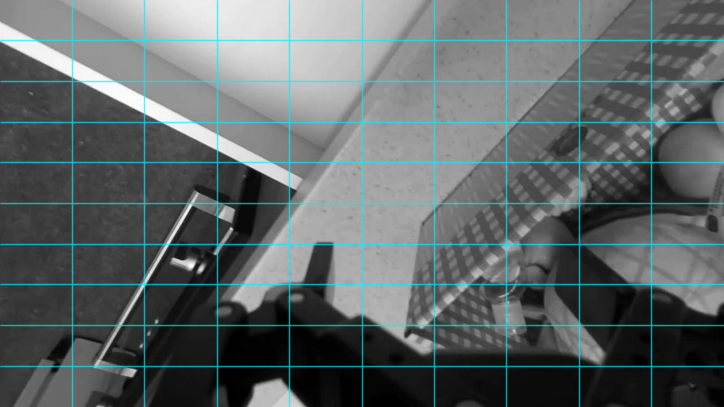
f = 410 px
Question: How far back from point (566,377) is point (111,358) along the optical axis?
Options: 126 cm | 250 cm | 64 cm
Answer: 64 cm

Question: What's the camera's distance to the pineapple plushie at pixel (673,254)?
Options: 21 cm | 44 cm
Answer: 21 cm

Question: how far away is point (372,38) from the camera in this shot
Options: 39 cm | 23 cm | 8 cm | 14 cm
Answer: 39 cm

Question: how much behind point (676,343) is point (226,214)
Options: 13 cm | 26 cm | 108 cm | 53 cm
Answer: 53 cm

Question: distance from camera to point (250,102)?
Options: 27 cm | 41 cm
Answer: 41 cm

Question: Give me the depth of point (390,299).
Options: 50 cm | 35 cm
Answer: 35 cm

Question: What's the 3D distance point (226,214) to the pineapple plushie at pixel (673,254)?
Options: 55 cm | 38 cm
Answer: 55 cm

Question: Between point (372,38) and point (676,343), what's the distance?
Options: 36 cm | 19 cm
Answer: 36 cm

